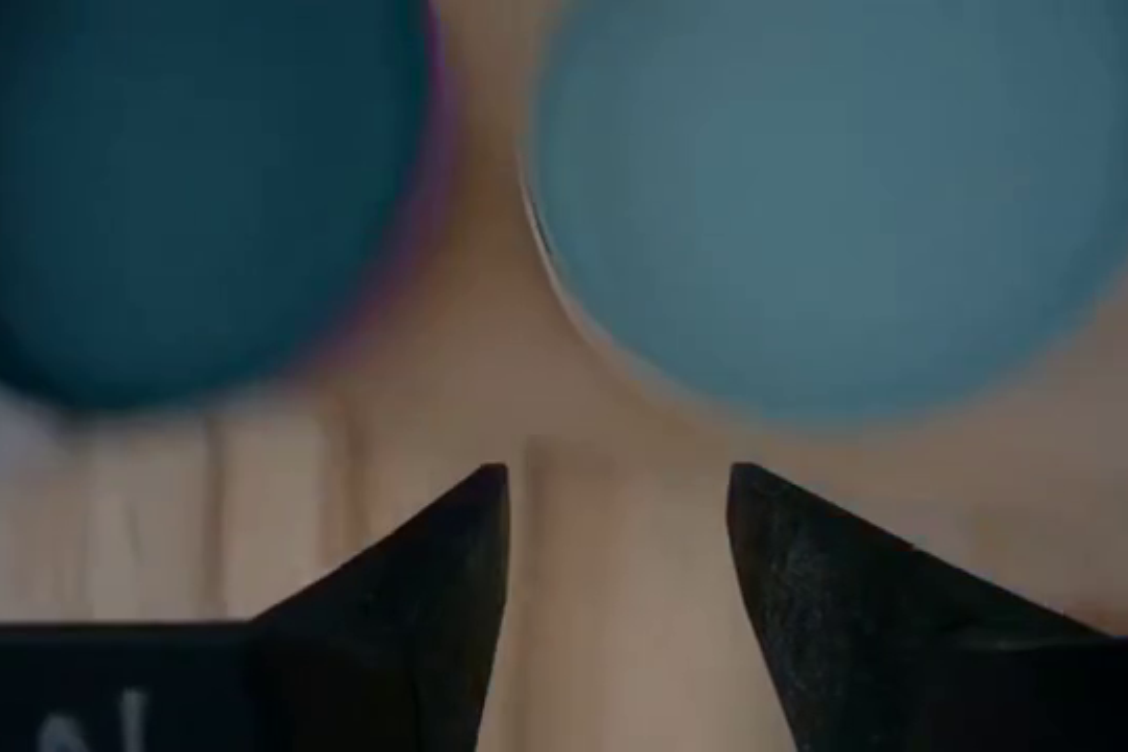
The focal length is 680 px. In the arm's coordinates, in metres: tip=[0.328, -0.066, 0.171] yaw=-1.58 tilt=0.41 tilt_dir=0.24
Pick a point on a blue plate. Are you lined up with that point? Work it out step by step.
Blue plate: at (847, 178)
Where the gripper would land: (636, 451)
Error right in the image ≈ 0.067 m
Error up in the image ≈ 0.089 m
Image right, in the arm's axes = (cos(yaw), sin(yaw)) = (cos(-1.58), sin(-1.58)) = (-0.009, -1.000)
Image up, in the arm's axes = (-sin(yaw), cos(yaw)) = (1.000, -0.009)
Move = error right · image right + error up · image up = 0.067 · (-0.009, -1.000) + 0.089 · (1.000, -0.009) = (0.088, -0.068) m
Goal = tip + move = (0.328, -0.066) + (0.088, -0.068) = (0.416, -0.134) m
Length of the move = √(0.088² + (-0.068)²) = 0.111 m
Lined up (within 0.02 m)? 0.111 ≥ 0.02, so no
